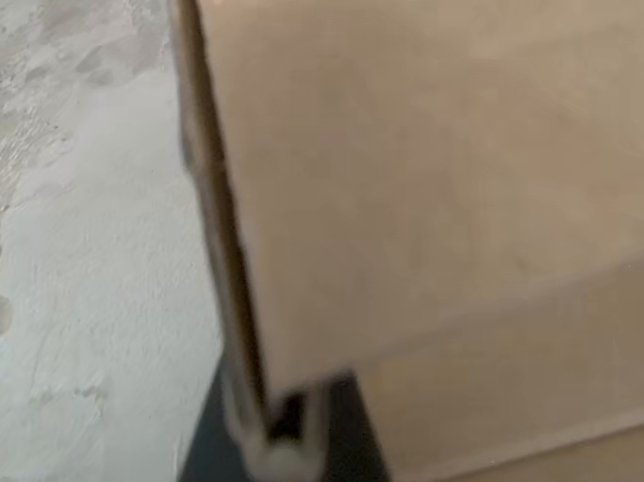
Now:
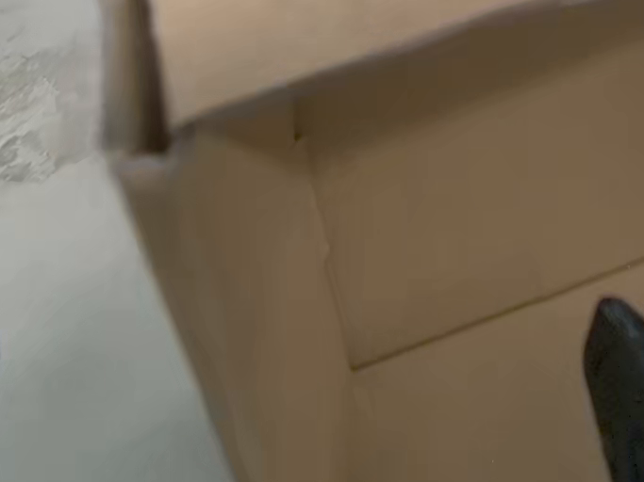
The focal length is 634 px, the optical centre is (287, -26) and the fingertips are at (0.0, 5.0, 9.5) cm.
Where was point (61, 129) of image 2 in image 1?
[137, 41]
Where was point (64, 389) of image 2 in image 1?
[145, 252]
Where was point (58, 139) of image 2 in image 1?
[135, 50]
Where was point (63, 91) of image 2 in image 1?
[138, 7]
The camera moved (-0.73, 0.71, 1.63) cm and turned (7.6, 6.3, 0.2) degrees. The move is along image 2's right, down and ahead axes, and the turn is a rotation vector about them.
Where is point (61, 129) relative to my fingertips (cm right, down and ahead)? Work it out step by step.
In image 1: (137, 41)
Lens distortion: small
With the camera's turn undone = (137, 41) rotated by (-7.6, -6.3, -0.2) degrees = (57, 132)
Shift in x = 57 - 61 = -4 px, too small to triangulate
Estimated depth ≈ 26.2 cm
Right of the camera ≈ -9.3 cm
Down from the camera ≈ 6.0 cm
From the fingertips = (right, down, depth) - fingertips = (-9.3, 6.0, 26.2) - (0.0, 5.0, 9.5) = (-9.3, 1.0, 16.7) cm
Between the fingers? no
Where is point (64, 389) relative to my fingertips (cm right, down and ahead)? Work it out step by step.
In image 1: (145, 252)
Lens distortion: small, but non-square pixels can throw off triangulation
Estimated depth ≈ 18.1 cm
Right of the camera ≈ -6.4 cm
Down from the camera ≈ 11.1 cm
From the fingertips = (right, down, depth) - fingertips = (-6.4, 11.1, 18.1) - (0.0, 5.0, 9.5) = (-6.4, 6.1, 8.6) cm
Between the fingers? no
